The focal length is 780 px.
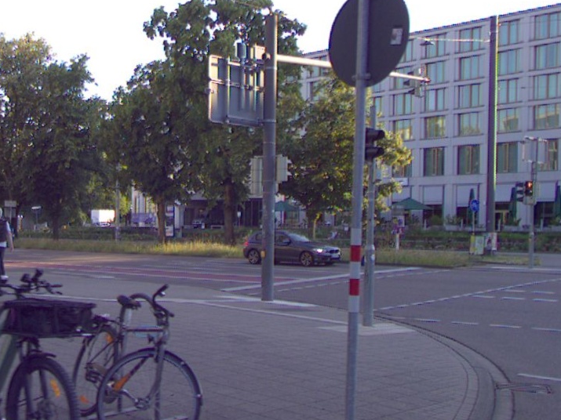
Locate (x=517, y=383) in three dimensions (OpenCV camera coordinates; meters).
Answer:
(2.29, 1.69, 8.61)

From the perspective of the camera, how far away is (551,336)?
12.5m

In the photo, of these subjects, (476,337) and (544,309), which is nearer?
(476,337)

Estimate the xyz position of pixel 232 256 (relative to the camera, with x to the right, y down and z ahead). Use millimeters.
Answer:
(-2317, 2088, 36806)

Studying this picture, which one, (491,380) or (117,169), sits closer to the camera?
(491,380)

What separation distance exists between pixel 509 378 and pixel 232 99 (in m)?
10.6

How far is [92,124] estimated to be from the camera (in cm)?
6256

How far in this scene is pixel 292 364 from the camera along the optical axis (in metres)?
8.36

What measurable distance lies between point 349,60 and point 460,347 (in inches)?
264

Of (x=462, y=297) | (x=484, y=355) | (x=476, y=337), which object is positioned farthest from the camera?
(x=462, y=297)

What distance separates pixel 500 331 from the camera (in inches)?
509

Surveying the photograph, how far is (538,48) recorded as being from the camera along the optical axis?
8722cm

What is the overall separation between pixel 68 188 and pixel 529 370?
56778 mm

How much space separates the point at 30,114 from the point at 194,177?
1941cm

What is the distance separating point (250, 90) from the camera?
18.4 meters

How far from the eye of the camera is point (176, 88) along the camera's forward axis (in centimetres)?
4976

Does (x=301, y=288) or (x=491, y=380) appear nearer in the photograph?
(x=491, y=380)

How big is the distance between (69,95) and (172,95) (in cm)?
1754

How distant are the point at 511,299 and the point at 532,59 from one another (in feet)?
240

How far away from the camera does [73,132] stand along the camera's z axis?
63075mm

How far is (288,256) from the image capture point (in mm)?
33191

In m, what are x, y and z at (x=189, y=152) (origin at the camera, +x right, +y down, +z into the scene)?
(-6.09, -3.73, 52.00)

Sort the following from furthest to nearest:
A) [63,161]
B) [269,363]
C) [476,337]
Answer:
1. [63,161]
2. [476,337]
3. [269,363]
